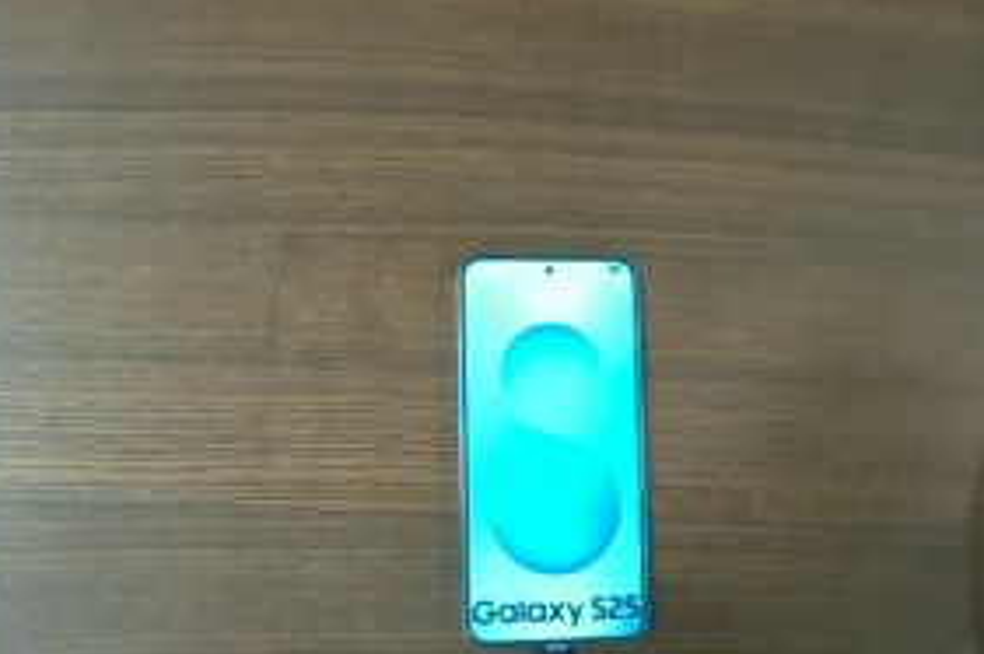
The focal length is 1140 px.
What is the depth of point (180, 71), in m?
0.432
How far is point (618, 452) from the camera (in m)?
0.434
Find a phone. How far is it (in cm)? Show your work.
Location: (548, 313)
Opposite edges: (548, 262), (558, 643)
Apparent size = sqrt((558 - 548)^2 + (643 - 262)^2) = 381 px
Real size: about 14.4 cm
Depth = focal length * real size / apparent size = 1140 * 14.4 / 381 = 43.1 cm
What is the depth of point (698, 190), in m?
0.461
